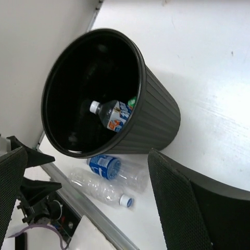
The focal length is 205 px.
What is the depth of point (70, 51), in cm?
41.9
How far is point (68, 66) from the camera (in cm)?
44.3
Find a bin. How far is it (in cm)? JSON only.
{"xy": [156, 114], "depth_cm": 36.5}
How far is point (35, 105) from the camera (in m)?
0.853
